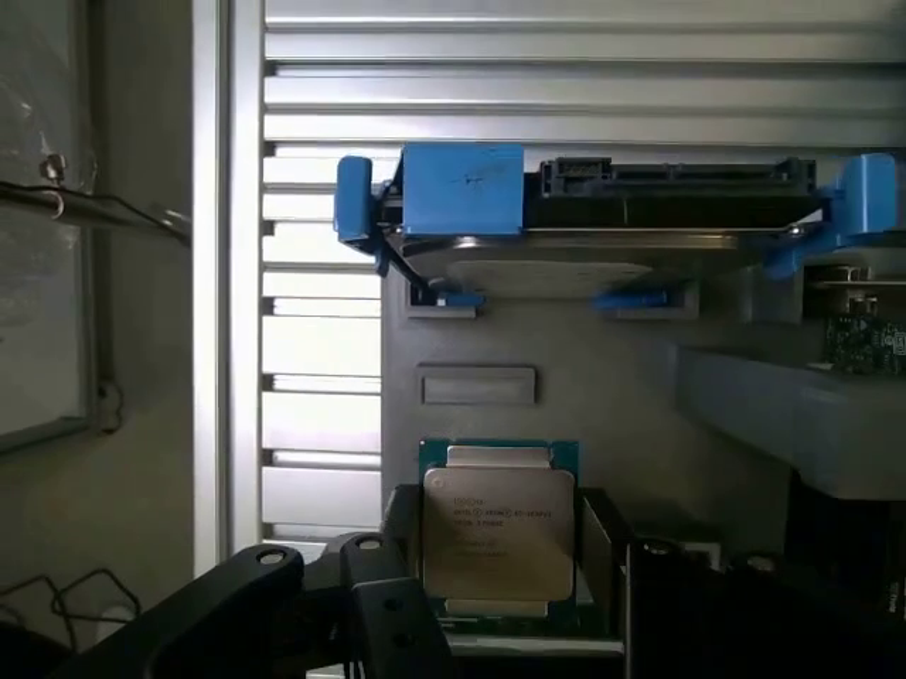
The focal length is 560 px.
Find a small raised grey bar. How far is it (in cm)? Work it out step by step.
Pixel: (476, 382)
Opposite edges: (421, 384), (537, 384)
Size in pixels = 537 - 421 = 116 px
Actual size: about 5.5 cm
Distance from the camera = focal length * actual size / size in pixels = 560 * 5.5 / 116 = 26.6 cm
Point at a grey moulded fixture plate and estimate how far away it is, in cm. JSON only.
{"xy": [595, 368], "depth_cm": 27.1}
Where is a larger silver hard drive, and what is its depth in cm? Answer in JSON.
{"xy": [595, 228], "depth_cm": 12.4}
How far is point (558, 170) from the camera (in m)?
0.124
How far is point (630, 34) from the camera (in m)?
0.269
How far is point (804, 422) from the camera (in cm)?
14.6
